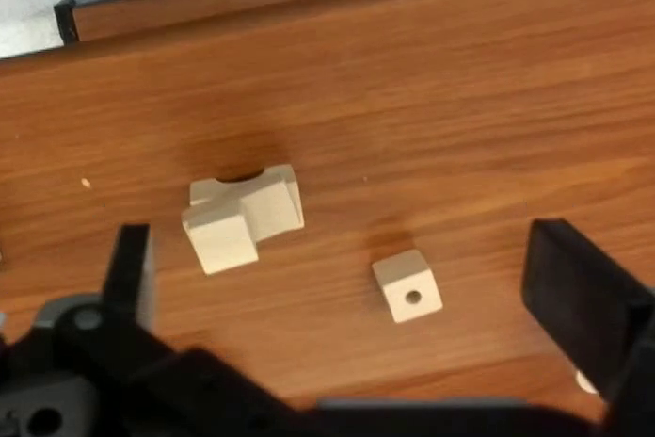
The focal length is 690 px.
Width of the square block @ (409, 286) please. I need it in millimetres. Around 32 millimetres.
